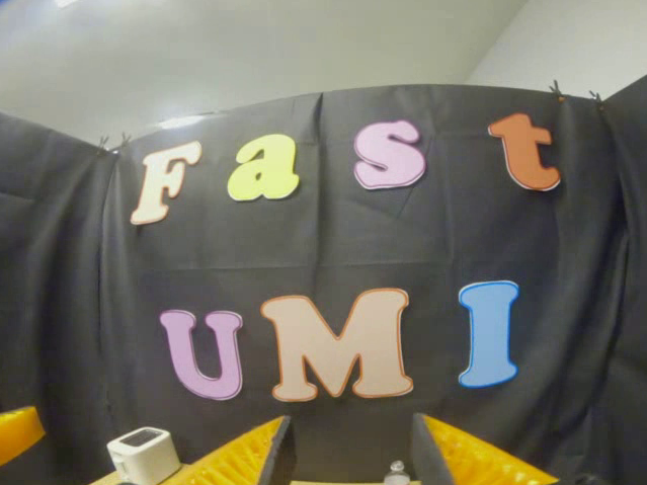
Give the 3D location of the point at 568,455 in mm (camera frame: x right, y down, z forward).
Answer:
(709, 672, 530)

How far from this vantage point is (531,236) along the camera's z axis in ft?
2.436

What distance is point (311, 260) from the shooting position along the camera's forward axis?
0.829 m

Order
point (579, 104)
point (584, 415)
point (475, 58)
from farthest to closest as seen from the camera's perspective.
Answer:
point (475, 58), point (579, 104), point (584, 415)

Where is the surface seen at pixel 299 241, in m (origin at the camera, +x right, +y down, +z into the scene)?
(-0.064, -0.004, 0.846)

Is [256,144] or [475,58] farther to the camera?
[475,58]

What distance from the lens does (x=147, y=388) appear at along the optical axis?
2.646 feet

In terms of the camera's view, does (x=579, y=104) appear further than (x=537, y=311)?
Yes

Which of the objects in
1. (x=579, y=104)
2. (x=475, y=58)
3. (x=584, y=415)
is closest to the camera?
(x=584, y=415)

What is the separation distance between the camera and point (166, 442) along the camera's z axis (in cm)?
70.7

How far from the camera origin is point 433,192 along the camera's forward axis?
823 millimetres

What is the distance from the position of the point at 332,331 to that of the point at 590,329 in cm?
71.9

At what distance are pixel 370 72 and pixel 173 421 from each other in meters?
1.703

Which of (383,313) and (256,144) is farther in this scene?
(256,144)

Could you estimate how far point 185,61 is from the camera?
3.714 feet

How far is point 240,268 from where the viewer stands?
2.795 ft

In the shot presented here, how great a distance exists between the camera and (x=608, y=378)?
559 mm

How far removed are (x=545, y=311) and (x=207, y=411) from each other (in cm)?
99.2

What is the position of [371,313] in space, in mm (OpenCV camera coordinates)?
(117, 197, 771)

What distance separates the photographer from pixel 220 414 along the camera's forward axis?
75.8cm

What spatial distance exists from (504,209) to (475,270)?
21.7cm

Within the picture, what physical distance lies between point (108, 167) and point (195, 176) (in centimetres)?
49.6

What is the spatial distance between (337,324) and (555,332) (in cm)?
58.3
